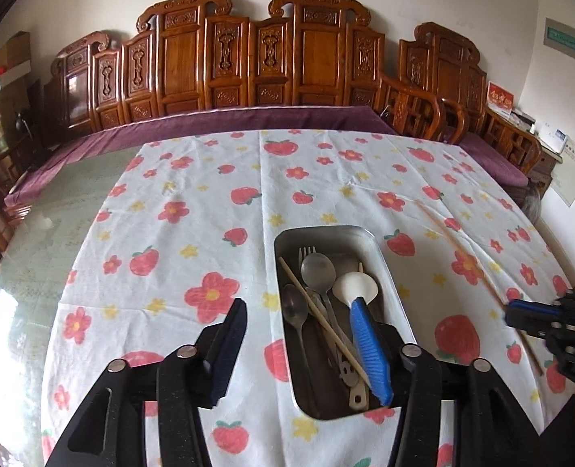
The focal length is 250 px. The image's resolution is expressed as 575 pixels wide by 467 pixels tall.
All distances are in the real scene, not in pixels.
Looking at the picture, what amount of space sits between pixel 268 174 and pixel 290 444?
43.2 centimetres

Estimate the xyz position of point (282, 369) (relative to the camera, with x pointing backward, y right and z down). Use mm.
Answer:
(-227, -6, 139)

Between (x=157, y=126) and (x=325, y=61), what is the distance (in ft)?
2.865

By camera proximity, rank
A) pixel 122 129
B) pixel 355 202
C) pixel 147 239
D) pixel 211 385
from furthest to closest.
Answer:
pixel 122 129, pixel 355 202, pixel 147 239, pixel 211 385

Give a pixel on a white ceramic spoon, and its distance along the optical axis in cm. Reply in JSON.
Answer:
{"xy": [354, 286], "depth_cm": 26.5}

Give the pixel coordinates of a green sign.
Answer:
(566, 41)

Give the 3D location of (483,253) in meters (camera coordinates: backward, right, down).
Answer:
(-0.342, 0.349, 0.034)

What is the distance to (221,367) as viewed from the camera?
0.252 ft

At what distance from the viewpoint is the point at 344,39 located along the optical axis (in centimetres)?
95.0

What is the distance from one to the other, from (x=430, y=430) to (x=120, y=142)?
48.36 inches

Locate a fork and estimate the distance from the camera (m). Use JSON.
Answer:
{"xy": [306, 254], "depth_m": 0.306}

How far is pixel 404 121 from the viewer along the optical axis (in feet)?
2.996

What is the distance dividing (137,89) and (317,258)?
1346 millimetres

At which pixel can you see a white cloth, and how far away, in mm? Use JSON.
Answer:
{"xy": [203, 217], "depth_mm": 381}

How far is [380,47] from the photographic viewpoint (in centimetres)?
97.3

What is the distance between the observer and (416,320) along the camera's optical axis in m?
0.264

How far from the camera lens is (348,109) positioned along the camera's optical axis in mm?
1109

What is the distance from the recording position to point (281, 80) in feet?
3.496

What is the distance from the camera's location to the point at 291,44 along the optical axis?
0.964 metres

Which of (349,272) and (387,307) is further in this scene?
(349,272)

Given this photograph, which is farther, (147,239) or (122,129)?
(122,129)
